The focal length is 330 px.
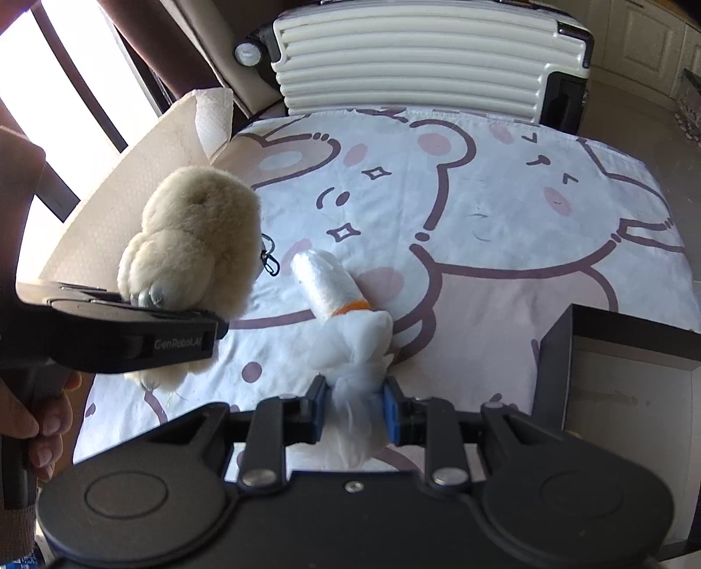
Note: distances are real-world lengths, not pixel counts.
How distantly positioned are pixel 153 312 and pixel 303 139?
0.41m

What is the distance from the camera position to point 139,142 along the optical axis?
1.074 ft

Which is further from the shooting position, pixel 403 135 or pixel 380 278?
pixel 403 135

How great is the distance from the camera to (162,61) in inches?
13.76

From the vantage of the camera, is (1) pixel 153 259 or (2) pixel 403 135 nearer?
(1) pixel 153 259

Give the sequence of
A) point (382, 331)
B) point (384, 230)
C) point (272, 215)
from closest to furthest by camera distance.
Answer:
point (382, 331) → point (384, 230) → point (272, 215)

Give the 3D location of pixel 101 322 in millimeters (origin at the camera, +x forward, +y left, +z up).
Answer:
(83, 84, -7)

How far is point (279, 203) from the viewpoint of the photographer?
38.7 centimetres

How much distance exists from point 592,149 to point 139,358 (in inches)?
21.36

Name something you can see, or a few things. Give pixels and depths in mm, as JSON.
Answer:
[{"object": "plush toy", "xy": [193, 237], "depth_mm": 160}, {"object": "black open box", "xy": [614, 346], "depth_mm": 210}, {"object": "bear-print cloth", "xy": [504, 210], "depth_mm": 320}]

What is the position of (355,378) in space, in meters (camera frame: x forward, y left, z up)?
(0.127, 0.001, -0.030)

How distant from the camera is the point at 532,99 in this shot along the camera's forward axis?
354 millimetres

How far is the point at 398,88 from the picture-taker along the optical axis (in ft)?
1.35

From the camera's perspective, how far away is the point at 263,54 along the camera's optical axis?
1.290ft

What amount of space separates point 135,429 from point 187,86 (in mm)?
533

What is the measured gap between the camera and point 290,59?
0.40 m

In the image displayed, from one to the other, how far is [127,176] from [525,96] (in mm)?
562

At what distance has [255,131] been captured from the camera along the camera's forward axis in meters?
0.49
